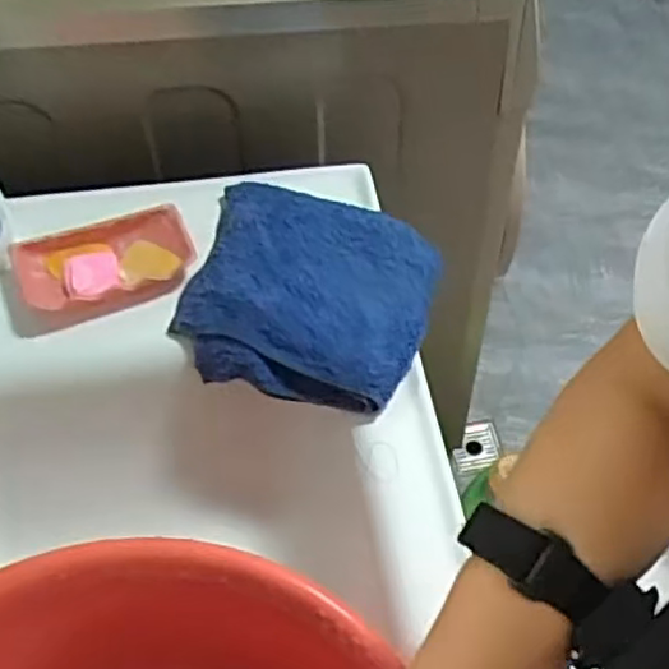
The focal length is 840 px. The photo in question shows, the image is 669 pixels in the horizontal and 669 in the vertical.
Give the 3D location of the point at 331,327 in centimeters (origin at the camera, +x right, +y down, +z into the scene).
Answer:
(0.0, -0.5, 64.3)

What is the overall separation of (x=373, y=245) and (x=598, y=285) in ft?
3.873

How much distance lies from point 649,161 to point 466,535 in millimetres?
1790

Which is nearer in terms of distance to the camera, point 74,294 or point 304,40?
point 74,294

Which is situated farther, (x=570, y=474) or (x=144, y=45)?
(x=144, y=45)

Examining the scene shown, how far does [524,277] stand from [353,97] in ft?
3.559

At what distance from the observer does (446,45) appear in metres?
0.773

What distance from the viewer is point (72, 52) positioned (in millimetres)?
714

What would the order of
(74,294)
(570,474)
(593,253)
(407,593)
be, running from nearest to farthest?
(570,474), (407,593), (74,294), (593,253)

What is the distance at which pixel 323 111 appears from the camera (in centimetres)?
82.4

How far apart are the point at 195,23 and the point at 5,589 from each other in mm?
459

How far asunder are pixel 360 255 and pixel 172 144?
240 millimetres

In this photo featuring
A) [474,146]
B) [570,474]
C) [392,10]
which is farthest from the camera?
[474,146]

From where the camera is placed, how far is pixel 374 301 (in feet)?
2.162

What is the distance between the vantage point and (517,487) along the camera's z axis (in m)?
0.358

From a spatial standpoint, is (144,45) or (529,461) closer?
(529,461)

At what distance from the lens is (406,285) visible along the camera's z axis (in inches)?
26.22

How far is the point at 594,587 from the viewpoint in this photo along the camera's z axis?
0.338 metres

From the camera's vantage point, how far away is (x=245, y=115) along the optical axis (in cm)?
80.5

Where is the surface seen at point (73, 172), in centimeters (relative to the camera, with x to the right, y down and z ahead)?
(-23.2, -14.6, 80.8)

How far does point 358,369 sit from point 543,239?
1347 millimetres

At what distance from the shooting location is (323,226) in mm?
696

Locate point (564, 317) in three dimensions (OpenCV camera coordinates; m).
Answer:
(0.487, -0.036, 1.730)
